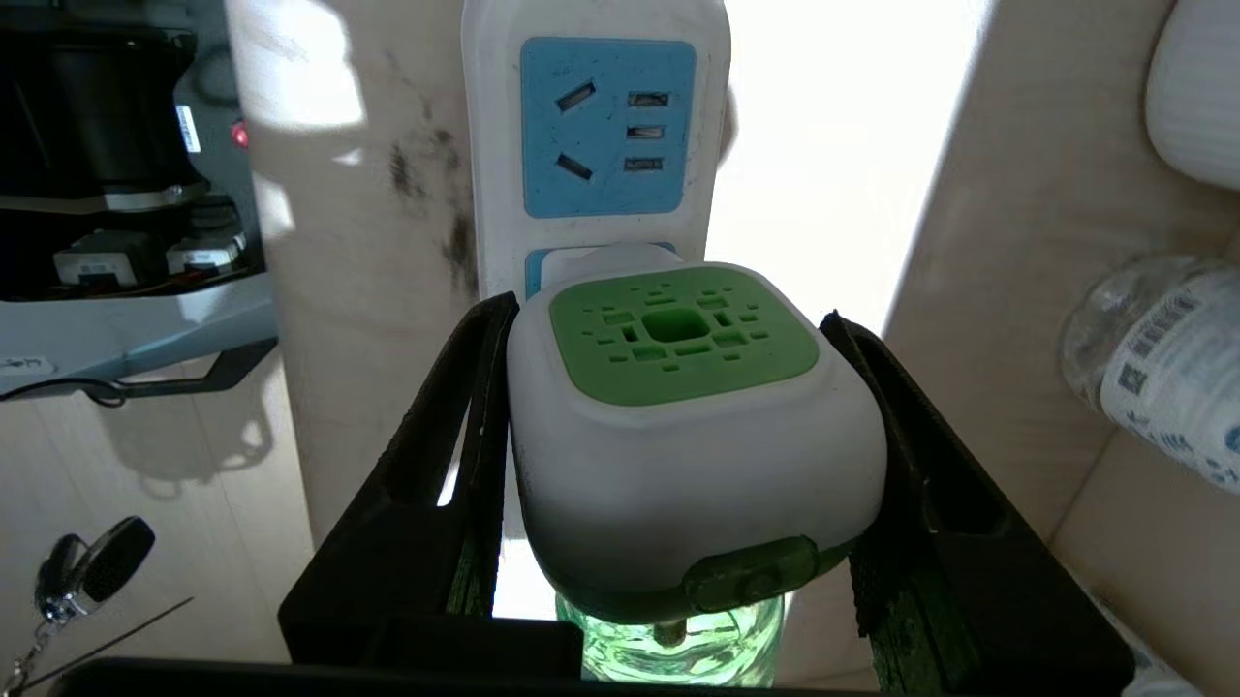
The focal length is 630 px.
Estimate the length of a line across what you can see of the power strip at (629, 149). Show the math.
Actual size ~ 5.2 cm
Endpoints: (472, 149), (719, 149)
Apparent size = 719 - 472 = 247 px
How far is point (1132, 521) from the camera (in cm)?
28.6
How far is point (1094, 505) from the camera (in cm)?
30.3
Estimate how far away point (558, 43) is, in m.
0.11
